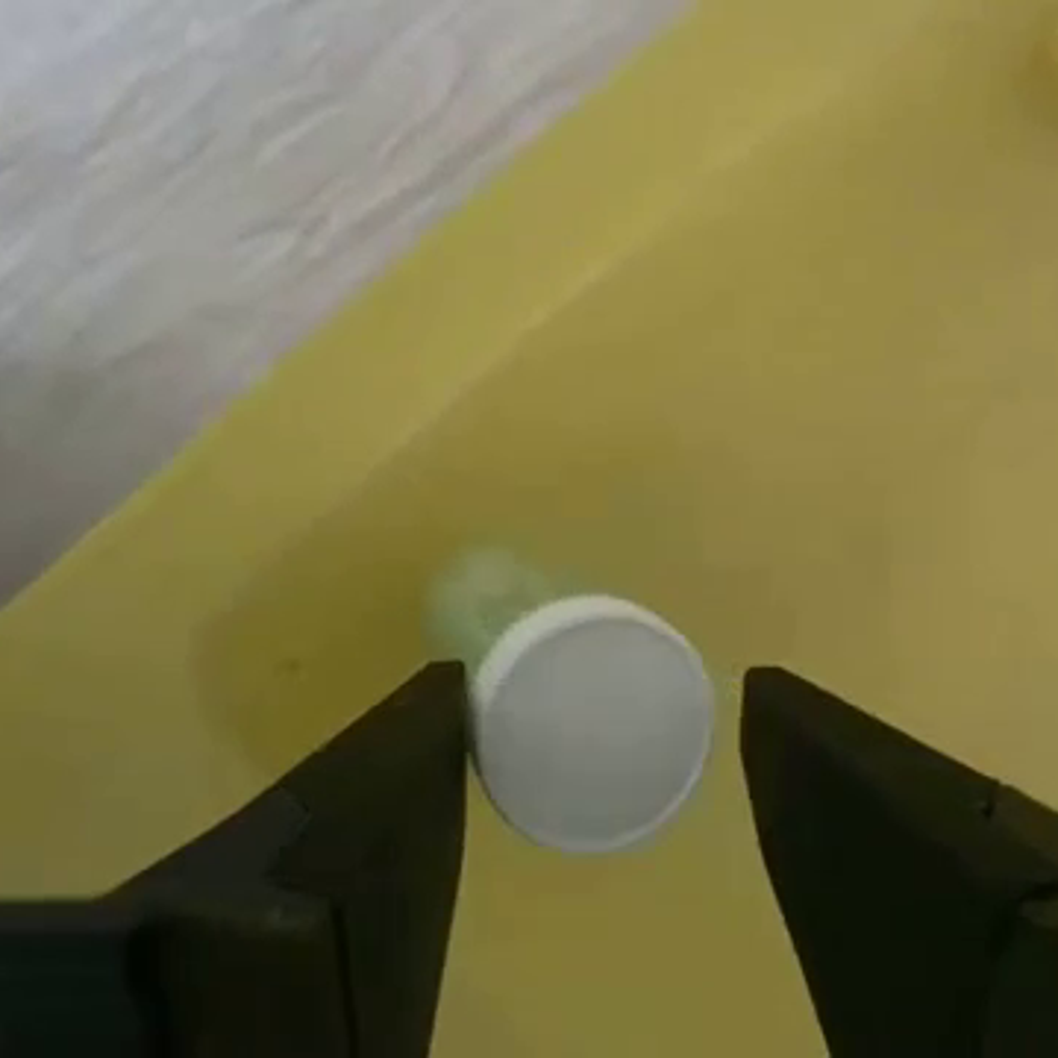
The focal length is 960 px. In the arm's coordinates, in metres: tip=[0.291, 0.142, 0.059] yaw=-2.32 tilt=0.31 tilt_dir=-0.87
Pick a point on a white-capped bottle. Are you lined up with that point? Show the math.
White-capped bottle: pixel (586, 721)
Where the gripper would land: (610, 704)
Offset right in the picture ≈ -0.004 m
Offset up in the picture ≈ 0.001 m
Picture right, in the arm's axes = (cos(yaw), sin(yaw)) = (cos(-2.32), sin(-2.32)) = (-0.681, -0.732)
Picture up, in the arm's axes = (-sin(yaw), cos(yaw)) = (0.732, -0.681)
Move = offset right * picture right + offset up * picture up = -0.004 * (-0.681, -0.732) + 0.001 * (0.732, -0.681) = (0.003, 0.002) m
Target = tip + move = (0.291, 0.142) + (0.003, 0.002) = (0.294, 0.144) m
Distance to move = sqrt(0.003^2 + 0.002^2) = 0.004 m
Lined up (within 0.02 m)? 0.004 < 0.02, so yes
